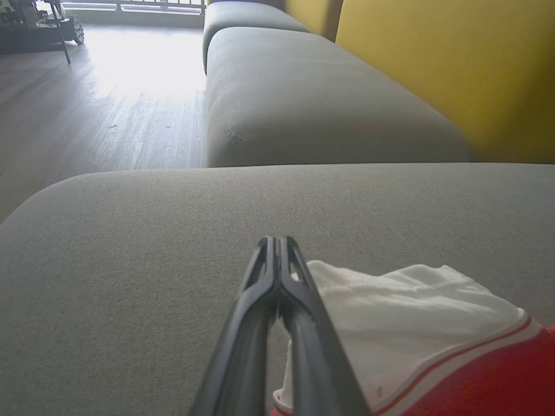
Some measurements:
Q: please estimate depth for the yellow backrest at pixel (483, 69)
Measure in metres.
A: 0.595
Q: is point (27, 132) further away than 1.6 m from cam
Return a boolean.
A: false
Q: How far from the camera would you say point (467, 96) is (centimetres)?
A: 63.7
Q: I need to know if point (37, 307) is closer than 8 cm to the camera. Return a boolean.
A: false
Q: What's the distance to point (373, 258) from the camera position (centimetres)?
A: 25.0
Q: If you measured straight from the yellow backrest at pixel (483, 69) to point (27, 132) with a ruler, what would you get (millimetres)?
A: 1493
